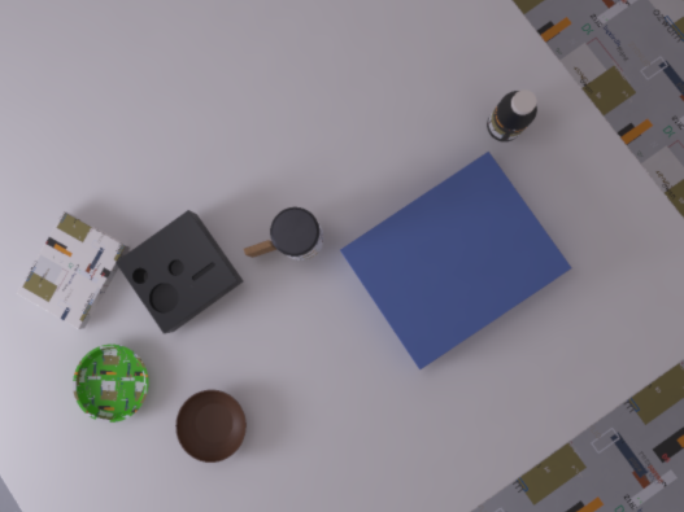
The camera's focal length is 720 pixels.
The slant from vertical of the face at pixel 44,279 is 90°.
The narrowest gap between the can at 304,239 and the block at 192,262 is 74 millimeters.
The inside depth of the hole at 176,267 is 17 millimeters.
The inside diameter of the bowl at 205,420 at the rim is 97 millimeters.
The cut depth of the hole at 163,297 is 16 millimeters.
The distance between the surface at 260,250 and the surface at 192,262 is 98 millimeters.
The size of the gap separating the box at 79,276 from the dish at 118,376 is 36 millimeters.
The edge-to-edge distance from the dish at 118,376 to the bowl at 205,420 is 54 millimeters.
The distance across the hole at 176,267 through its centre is 23 millimeters.
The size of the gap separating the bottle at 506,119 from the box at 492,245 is 30 millimeters.
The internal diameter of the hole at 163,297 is 42 millimeters.
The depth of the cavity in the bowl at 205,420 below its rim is 25 millimeters.
